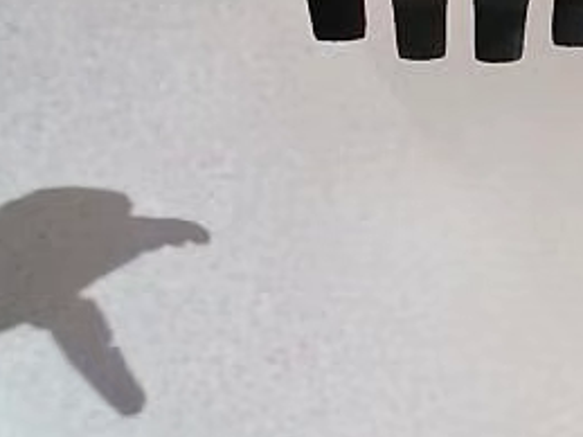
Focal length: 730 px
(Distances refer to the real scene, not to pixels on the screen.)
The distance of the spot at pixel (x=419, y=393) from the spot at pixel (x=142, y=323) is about 25.9cm.
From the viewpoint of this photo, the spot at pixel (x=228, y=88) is 72.0cm away.
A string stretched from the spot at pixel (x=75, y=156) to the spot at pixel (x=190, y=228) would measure 10.6cm.
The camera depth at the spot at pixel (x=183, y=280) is 65.1cm.
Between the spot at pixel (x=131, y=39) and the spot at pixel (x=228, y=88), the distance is 9.4cm.
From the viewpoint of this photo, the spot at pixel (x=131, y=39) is 68.8cm away.
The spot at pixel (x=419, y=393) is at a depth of 71.2cm.
